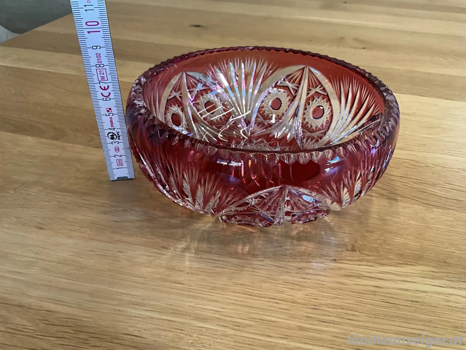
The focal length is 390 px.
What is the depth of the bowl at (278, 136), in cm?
24.9
